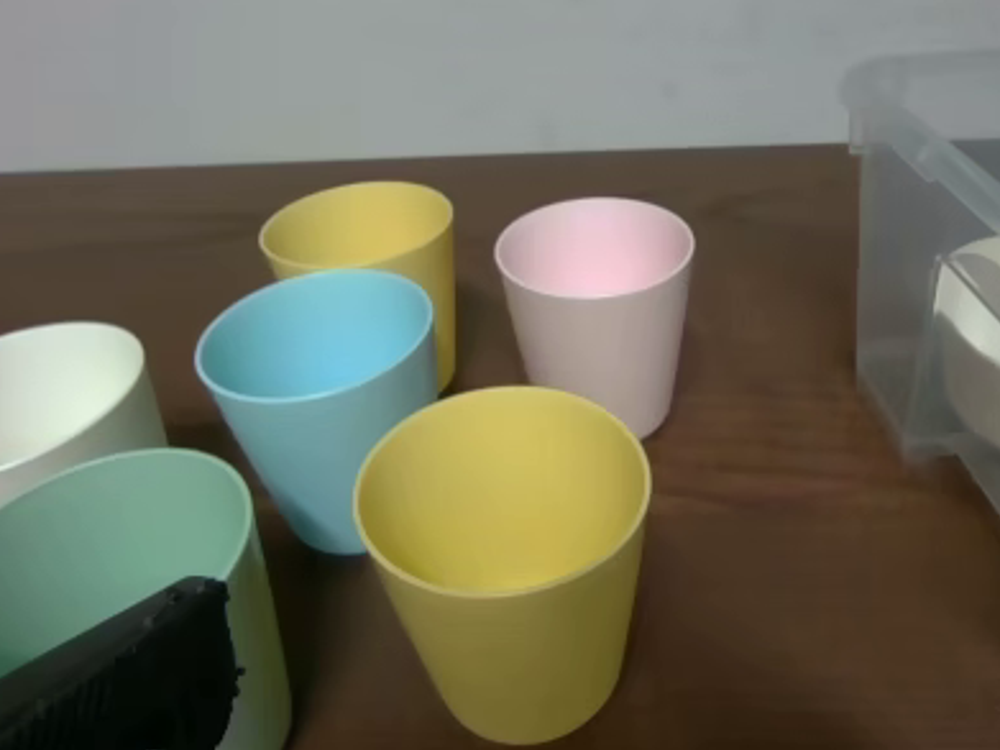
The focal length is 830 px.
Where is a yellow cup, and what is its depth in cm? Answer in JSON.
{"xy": [507, 477], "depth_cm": 25.3}
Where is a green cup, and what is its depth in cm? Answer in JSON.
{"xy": [136, 523], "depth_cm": 23.3}
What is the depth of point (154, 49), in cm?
55.2
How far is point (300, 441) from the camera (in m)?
0.263
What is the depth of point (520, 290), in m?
0.306
